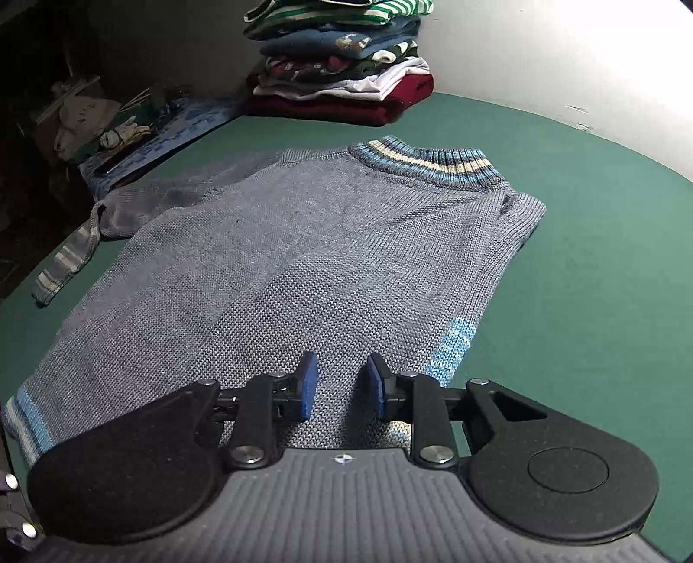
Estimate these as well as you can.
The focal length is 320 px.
Question: I need to know which is nearer the camera, the spot at pixel (176, 116) or the gray sweater located at (302, 243).
Answer: gray sweater located at (302, 243)

Question: 100 millimeters — is the green table located at (584, 243) closer than that to the camera? Reply YES or NO.
Answer: NO

Question: Using depth, how far is the spot at pixel (192, 103) from the gray sweater located at (302, 243), in millimetres? Digits only.
Answer: 780

Question: how far apart the spot at pixel (565, 147) and the green table located at (584, 243)
Report lengths in millimetres. Digits only.
Answer: 213

Question: How far into the scene is the spot at pixel (565, 147), counting from the camera, in millimetres? Digits only.
Answer: 338

Question: what is distance of the spot at pixel (138, 145) to the camera
Report lengths in millimetres. Digits only.
Answer: 590

